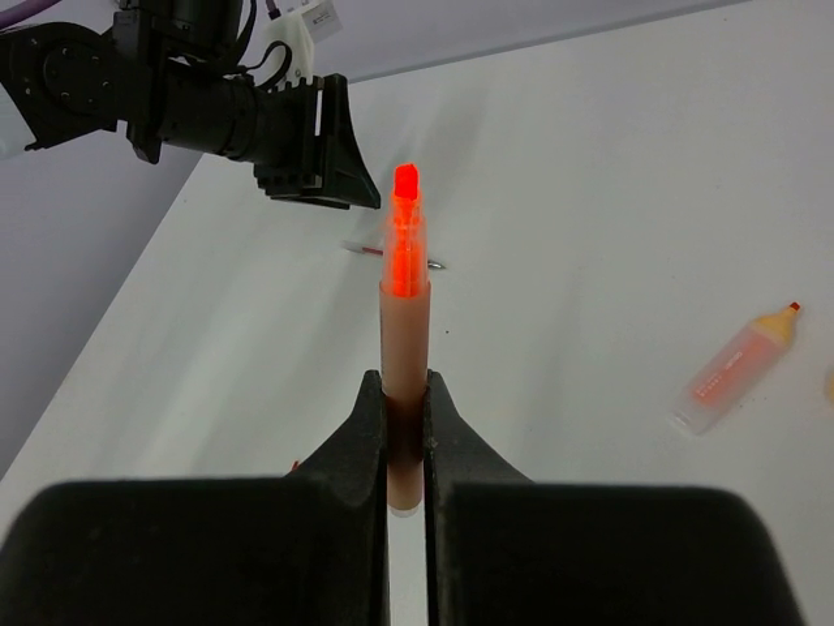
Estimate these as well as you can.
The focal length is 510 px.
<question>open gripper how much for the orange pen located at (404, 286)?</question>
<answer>1.0 cm</answer>
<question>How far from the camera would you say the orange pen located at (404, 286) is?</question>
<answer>10.3 cm</answer>
